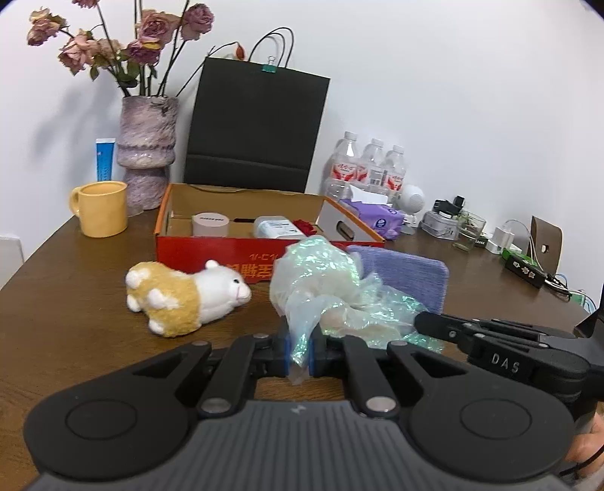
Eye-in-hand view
real distance the crumpled iridescent plastic bag at (321,291) to the plush sheep at (181,294): 15.1 cm.
depth separation the crumpled iridescent plastic bag at (321,291) to the plush sheep at (181,294): 9.0 cm.
the black paper bag at (256,128) z distance from camera: 50.1 cm.
depth to the cloth at (407,276): 22.4 cm.
the yellow mug at (100,207) camera range: 37.0 cm.
depth reading for the wooden table at (67,302): 24.8 cm.
the round tin at (210,225) vs the open red cardboard box at (211,253) nearer: The open red cardboard box.
point (63,177) depth: 52.6 cm.
